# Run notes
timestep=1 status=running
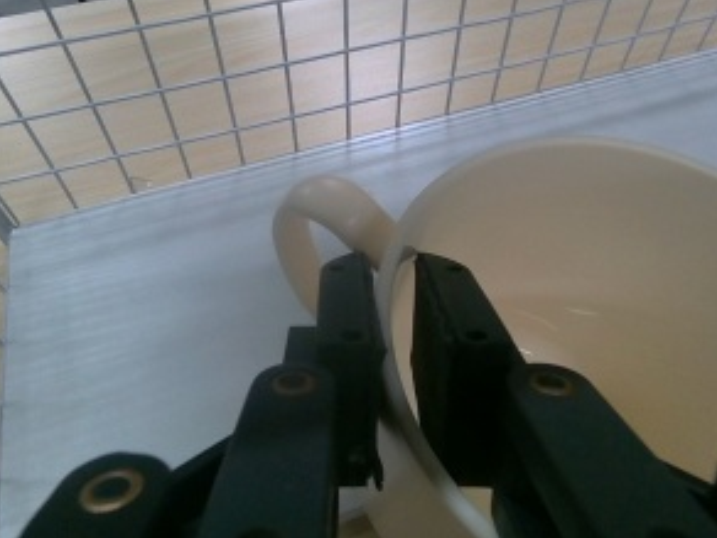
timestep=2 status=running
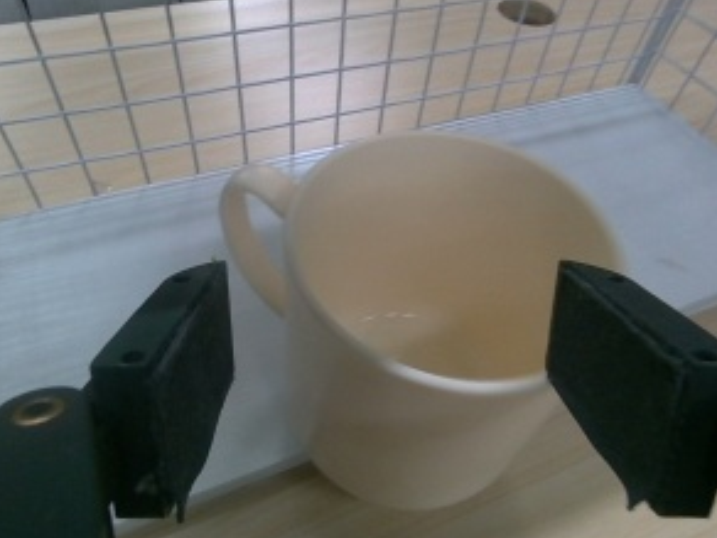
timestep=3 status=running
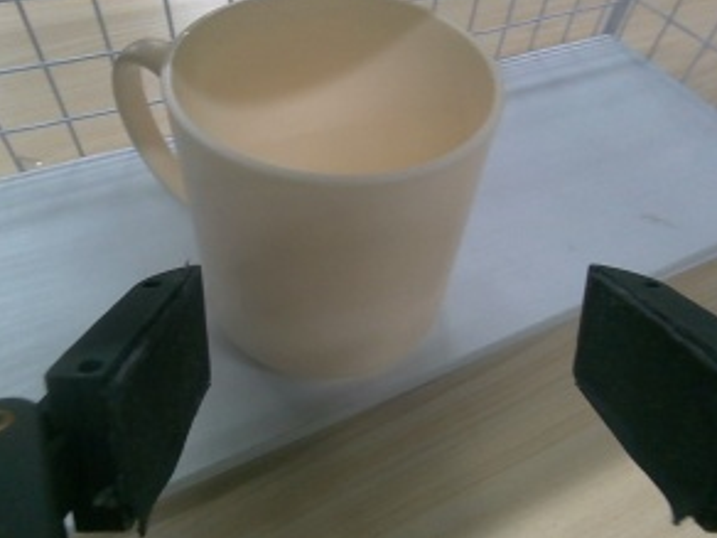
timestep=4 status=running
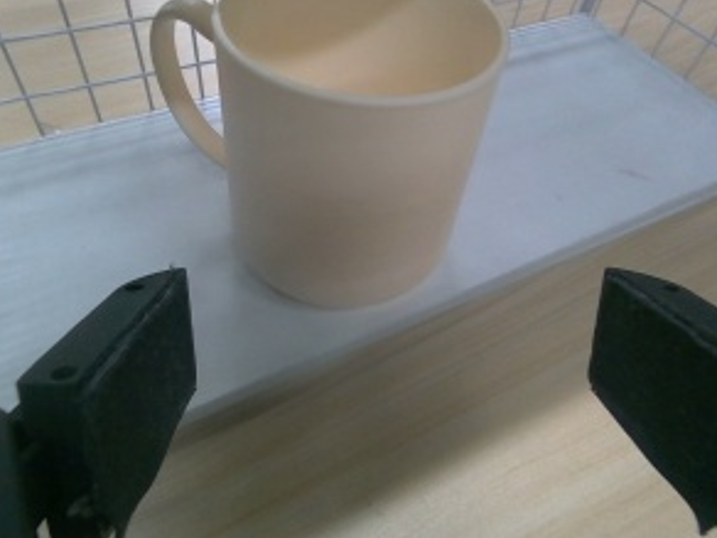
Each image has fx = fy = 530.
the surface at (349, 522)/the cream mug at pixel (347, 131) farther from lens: surface at (349, 522)
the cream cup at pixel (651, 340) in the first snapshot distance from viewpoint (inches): 7
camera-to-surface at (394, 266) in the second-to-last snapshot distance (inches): 5
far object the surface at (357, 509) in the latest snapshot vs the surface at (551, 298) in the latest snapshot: surface at (551, 298) in the latest snapshot
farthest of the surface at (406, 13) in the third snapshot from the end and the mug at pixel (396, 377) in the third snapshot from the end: surface at (406, 13) in the third snapshot from the end
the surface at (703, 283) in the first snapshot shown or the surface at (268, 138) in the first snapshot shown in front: surface at (703, 283) in the first snapshot shown
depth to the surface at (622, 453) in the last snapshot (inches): 8
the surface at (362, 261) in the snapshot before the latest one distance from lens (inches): 5
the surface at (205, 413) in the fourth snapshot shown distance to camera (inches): 7
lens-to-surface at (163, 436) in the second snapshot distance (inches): 3
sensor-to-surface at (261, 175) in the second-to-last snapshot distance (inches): 4
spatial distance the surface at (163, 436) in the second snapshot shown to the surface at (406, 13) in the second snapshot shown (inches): 17
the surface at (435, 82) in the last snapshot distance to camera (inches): 7
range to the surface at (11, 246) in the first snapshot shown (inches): 8
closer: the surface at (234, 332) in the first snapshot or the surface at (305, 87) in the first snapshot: surface at (234, 332) in the first snapshot
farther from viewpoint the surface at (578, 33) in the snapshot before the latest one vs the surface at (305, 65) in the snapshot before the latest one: surface at (578, 33) in the snapshot before the latest one
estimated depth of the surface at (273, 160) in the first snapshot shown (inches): 10
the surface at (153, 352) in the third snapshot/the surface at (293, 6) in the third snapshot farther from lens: surface at (293, 6) in the third snapshot
